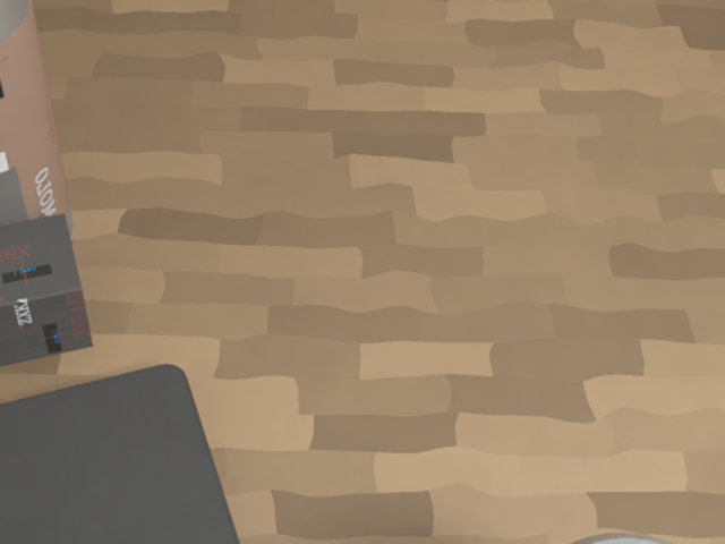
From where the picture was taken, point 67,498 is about 18.1 inches away.
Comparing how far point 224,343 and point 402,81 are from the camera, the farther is point 402,81.
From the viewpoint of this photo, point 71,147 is 23.6 inches away.
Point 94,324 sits 20.8 inches from the camera.
